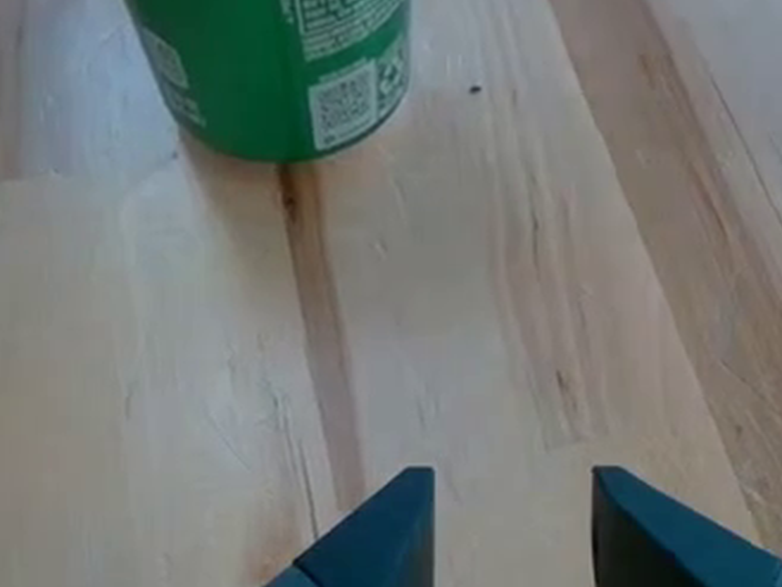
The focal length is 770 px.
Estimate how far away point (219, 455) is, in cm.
16.7
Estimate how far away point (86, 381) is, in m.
0.172
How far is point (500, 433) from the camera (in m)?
0.172
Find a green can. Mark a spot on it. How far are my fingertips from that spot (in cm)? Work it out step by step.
Where the fingertips would meet: pixel (521, 500), depth ≈ 10.9 cm
Green can: pixel (269, 15), depth ≈ 15.0 cm
Forward = object depth - fingertip depth = 15.0 - 10.9 = 4.1 cm
Right of the fingertips ≈ -4.5 cm
Down from the fingertips ≈ -8.8 cm
Total distance = √(forward² + right² + down²) = √(4.1² + (-4.5)² + (-8.8)²) = 10.7 cm
